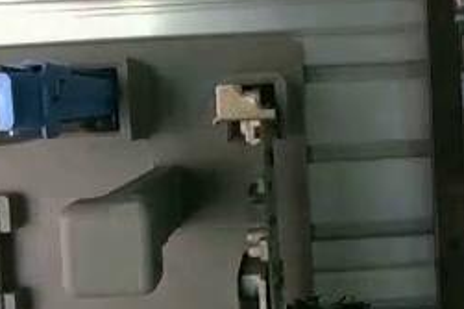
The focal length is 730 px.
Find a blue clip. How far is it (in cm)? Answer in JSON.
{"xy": [37, 95], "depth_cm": 21.2}
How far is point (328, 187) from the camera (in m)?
0.367
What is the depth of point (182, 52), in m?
0.360
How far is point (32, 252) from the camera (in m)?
0.360
